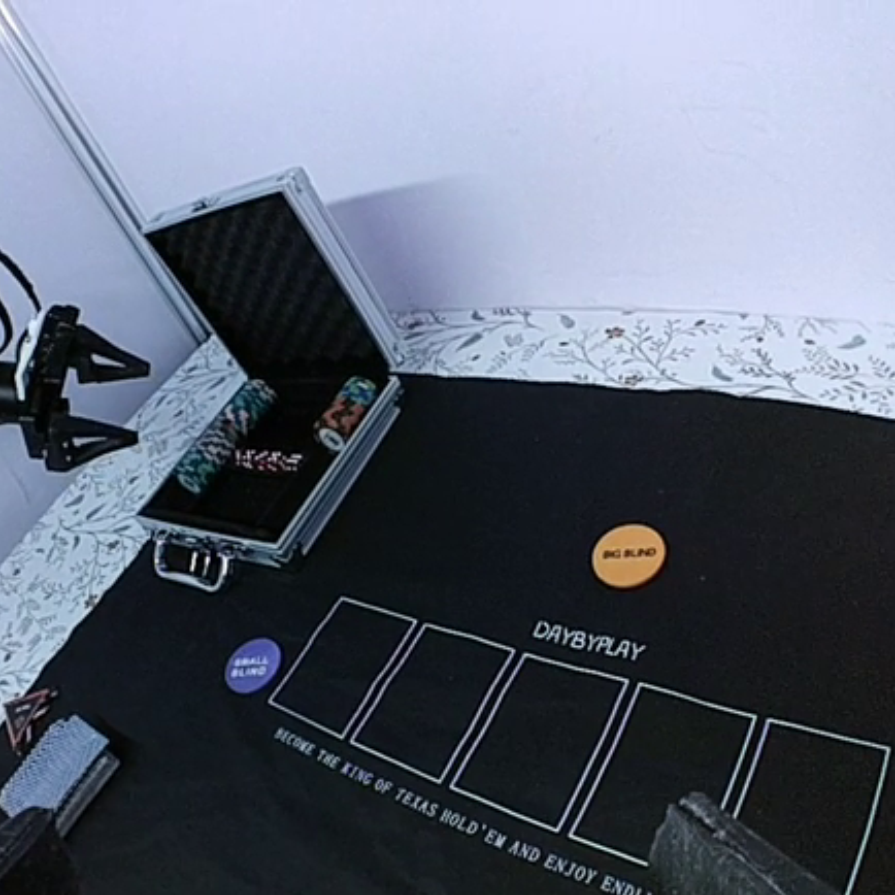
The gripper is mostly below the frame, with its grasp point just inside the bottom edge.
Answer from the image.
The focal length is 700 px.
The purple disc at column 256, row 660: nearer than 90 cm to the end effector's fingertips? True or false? True
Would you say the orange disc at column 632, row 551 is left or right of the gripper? Right
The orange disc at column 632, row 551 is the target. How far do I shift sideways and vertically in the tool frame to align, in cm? Right: 17.8 cm, down: 12.9 cm
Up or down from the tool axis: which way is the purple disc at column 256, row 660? Down
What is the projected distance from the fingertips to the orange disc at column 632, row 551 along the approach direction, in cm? 30.6 cm
